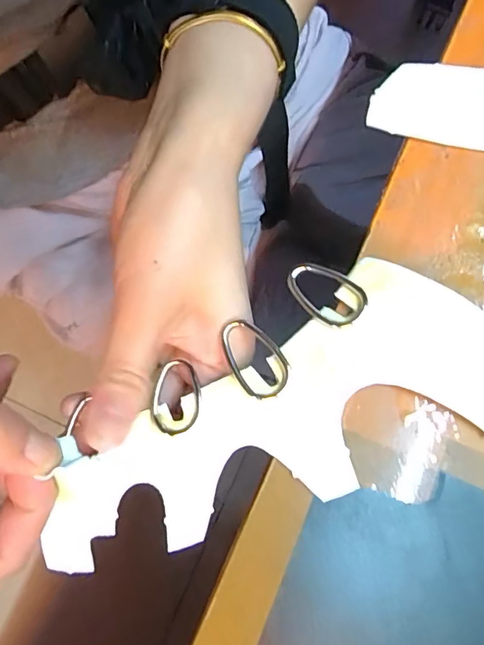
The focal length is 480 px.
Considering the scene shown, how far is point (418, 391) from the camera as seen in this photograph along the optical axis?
0.576ft

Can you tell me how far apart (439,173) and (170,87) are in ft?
0.392

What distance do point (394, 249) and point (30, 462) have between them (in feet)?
0.508

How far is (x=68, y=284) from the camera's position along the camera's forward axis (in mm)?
376

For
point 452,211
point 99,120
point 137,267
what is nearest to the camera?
point 137,267

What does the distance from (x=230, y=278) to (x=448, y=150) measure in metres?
0.105

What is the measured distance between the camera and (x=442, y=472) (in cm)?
17.4

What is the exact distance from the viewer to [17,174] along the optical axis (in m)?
0.323

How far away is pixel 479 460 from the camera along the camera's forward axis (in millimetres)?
173

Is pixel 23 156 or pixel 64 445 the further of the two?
pixel 23 156

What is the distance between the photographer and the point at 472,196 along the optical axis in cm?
19.4

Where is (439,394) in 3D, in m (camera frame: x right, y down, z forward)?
(0.072, 0.026, 0.175)

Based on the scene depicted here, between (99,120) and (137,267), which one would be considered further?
(99,120)

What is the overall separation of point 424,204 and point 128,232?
4.65 inches

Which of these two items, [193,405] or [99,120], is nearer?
[193,405]

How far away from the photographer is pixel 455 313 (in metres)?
0.175

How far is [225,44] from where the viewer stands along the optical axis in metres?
0.199

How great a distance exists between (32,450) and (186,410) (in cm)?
5.4

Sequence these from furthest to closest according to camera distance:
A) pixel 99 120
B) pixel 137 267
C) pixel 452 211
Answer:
pixel 99 120 > pixel 452 211 > pixel 137 267

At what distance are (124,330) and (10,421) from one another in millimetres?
48

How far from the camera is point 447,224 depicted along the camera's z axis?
19.2 cm

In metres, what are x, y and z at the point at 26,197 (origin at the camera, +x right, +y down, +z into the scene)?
(-0.150, -0.087, 0.333)

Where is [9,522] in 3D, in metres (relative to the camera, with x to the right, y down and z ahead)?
(-0.080, 0.069, 0.165)
